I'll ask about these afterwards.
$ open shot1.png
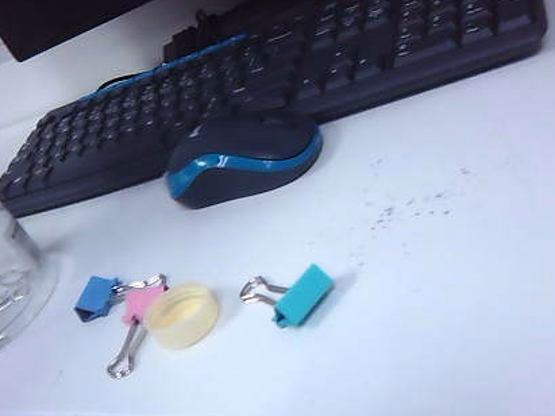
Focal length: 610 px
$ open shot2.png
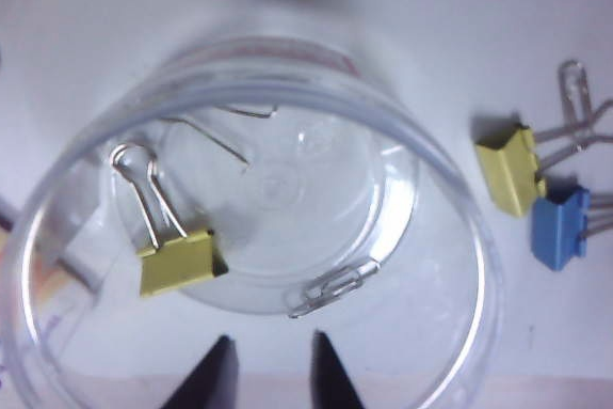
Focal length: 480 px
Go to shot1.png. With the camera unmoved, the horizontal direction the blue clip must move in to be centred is right.
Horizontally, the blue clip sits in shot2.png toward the right.
